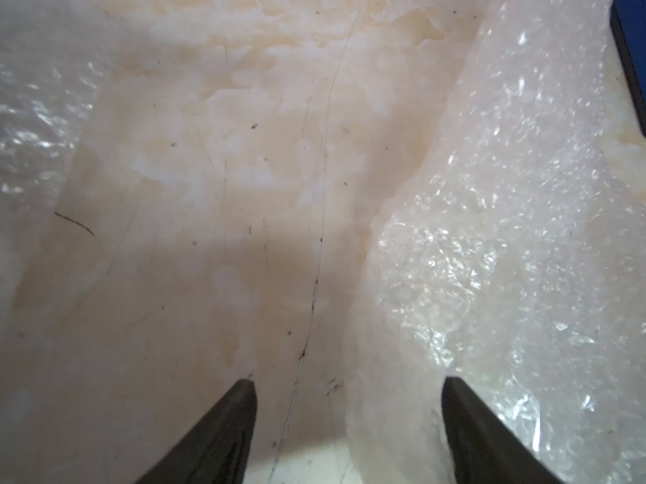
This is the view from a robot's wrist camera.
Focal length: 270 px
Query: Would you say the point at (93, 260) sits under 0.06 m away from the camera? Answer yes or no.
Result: no
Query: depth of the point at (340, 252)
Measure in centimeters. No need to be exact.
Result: 14
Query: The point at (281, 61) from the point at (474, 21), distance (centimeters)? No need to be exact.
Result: 16
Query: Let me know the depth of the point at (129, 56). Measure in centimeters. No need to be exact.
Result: 15
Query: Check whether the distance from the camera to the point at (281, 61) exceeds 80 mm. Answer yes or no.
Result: yes
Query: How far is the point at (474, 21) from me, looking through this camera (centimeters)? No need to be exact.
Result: 20
